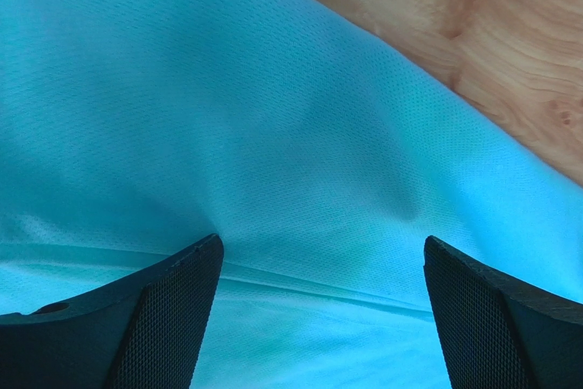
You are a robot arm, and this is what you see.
Please report the left/right offset of the cloth seen at (298, 162) from the gripper. Give it in centimetres.
Answer:
Taken left-right from the claw, the cloth seen at (298, 162) is located 1.0 cm left.
